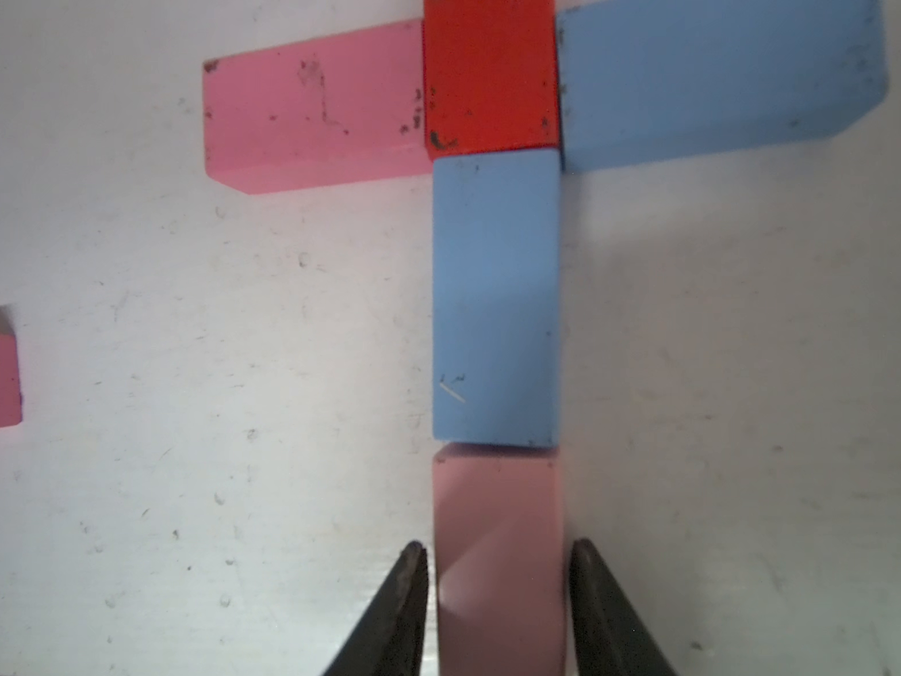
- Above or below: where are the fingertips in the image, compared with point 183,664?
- Above.
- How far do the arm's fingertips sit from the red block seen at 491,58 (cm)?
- 10.9 cm.
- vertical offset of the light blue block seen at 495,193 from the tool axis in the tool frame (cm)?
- Up 7.7 cm.
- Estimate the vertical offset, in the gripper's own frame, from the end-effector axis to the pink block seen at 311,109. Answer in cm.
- Up 9.3 cm.
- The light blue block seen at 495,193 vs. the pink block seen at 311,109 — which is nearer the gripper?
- The light blue block.
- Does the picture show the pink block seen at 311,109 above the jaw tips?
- Yes.
